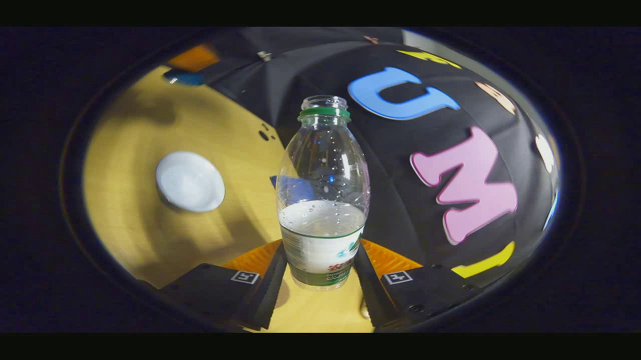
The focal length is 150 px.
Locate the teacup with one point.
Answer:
(190, 180)

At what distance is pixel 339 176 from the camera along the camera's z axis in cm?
8.5

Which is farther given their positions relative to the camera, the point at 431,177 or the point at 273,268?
the point at 431,177

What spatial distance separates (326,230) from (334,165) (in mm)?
45

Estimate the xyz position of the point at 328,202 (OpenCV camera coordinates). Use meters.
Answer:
(0.005, 0.007, 0.088)

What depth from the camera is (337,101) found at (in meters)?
0.084

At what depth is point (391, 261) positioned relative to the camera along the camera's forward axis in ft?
0.303

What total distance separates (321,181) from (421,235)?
1.421ft

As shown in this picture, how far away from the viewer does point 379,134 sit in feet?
1.327

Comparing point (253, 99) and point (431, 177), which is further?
point (253, 99)

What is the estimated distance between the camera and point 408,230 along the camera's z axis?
1.227 feet

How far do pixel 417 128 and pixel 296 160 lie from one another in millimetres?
454

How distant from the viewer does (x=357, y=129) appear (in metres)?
0.433

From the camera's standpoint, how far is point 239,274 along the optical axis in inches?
2.66

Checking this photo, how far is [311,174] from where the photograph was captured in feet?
0.282

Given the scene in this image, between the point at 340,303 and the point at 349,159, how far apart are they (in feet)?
1.230

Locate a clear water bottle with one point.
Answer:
(323,190)

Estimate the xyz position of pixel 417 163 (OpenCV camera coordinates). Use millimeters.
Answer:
(277, -92, 357)

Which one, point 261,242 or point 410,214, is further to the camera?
point 410,214
